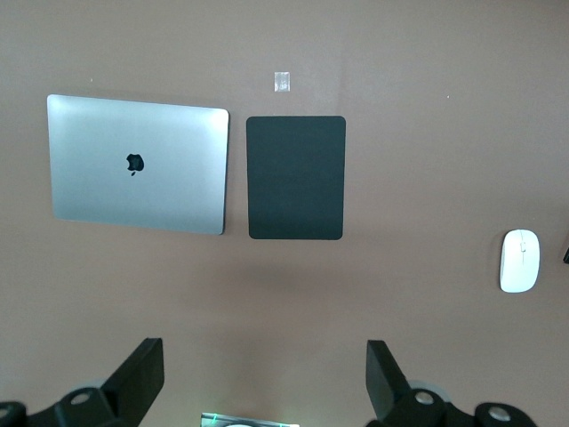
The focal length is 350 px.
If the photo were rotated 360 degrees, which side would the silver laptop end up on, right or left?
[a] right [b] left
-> b
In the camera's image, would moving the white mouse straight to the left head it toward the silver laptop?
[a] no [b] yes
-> b
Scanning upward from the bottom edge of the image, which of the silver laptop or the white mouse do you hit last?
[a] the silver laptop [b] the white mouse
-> a
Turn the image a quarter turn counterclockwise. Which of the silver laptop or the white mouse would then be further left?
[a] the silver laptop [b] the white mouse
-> a
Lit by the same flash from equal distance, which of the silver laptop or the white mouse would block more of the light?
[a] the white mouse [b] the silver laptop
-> b
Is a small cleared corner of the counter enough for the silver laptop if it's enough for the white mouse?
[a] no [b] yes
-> a
